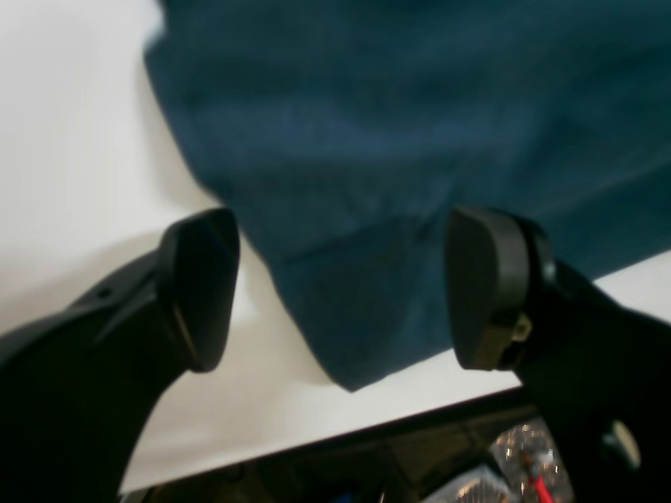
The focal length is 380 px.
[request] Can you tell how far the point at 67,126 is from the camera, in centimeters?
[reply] 15.1 cm
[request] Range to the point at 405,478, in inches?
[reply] 21.4 in
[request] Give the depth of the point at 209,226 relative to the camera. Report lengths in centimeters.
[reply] 9.4 cm
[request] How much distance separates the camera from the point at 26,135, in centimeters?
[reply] 15.6 cm
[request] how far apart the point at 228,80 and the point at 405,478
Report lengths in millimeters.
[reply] 585 mm
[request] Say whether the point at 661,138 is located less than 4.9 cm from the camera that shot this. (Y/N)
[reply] N
